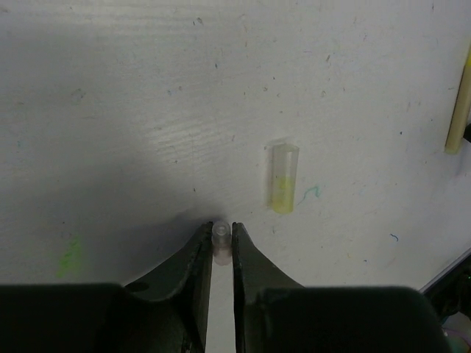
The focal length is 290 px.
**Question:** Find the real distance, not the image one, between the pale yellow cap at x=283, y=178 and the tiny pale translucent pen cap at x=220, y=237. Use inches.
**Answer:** Roughly 2.0 in

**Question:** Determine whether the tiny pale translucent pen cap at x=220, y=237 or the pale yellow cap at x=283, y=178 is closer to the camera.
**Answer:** The tiny pale translucent pen cap

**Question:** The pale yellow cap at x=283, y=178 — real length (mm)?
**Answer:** Roughly 40 mm

